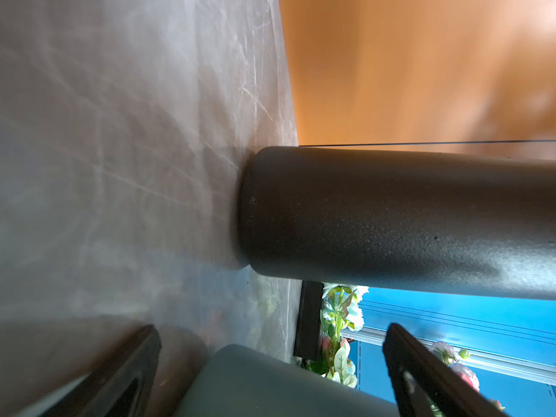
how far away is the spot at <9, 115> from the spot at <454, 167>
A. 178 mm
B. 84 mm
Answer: A
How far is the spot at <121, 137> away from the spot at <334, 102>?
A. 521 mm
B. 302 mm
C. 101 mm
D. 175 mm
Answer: B
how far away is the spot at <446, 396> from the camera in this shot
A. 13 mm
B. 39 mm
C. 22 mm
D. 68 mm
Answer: D
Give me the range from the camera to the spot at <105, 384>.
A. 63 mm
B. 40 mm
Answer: A
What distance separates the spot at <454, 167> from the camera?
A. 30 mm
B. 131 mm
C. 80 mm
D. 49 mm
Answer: B
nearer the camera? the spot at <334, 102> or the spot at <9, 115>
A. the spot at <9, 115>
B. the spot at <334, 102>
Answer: A
